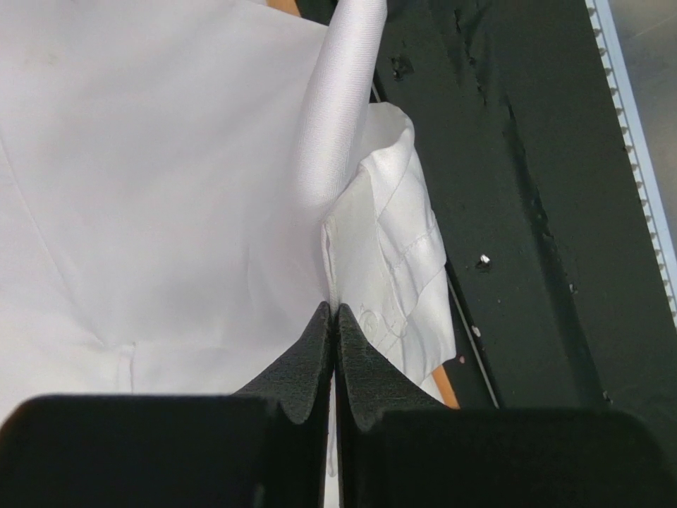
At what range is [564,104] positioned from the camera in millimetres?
249

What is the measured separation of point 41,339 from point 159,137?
5.23 inches

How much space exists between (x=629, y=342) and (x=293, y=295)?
0.208m

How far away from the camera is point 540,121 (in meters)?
0.250

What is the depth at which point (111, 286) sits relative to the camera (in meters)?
0.252

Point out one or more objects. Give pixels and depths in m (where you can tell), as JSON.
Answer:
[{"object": "cuff", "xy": [387, 264]}, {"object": "sleeve", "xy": [345, 106], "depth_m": 0.135}]

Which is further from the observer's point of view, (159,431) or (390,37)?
(390,37)

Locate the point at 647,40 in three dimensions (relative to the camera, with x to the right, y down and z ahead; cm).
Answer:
(16.6, -11.5, 24.6)

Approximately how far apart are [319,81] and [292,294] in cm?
13.5

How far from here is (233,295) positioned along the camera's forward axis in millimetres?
253

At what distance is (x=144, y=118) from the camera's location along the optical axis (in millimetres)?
237

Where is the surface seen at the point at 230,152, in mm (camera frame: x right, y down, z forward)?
(-58, -54, 244)

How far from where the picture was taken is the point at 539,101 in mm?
248

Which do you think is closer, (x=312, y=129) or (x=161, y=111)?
(x=312, y=129)

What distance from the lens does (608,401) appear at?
0.943 feet

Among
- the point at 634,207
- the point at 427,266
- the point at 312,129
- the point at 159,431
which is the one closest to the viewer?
the point at 159,431

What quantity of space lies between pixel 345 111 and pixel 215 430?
0.117m

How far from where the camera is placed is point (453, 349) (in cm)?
26.8
